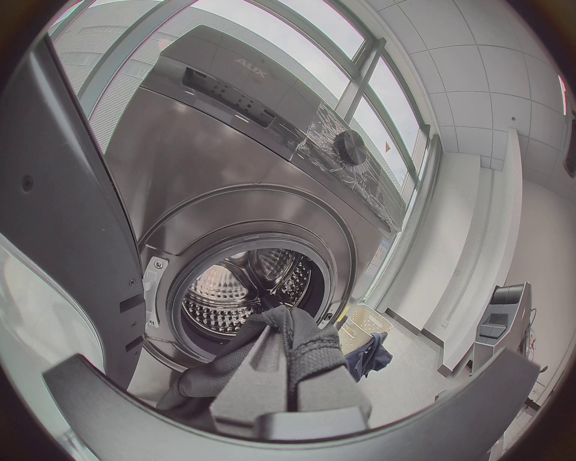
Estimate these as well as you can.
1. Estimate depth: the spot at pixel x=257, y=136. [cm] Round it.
17 centimeters
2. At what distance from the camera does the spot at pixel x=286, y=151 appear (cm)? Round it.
19 centimeters
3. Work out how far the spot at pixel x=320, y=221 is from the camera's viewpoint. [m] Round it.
0.26 meters
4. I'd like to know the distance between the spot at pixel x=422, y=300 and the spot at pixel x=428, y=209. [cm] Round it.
129 centimeters
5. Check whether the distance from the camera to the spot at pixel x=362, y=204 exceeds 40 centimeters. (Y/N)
N
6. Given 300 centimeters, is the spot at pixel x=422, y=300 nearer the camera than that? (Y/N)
Y
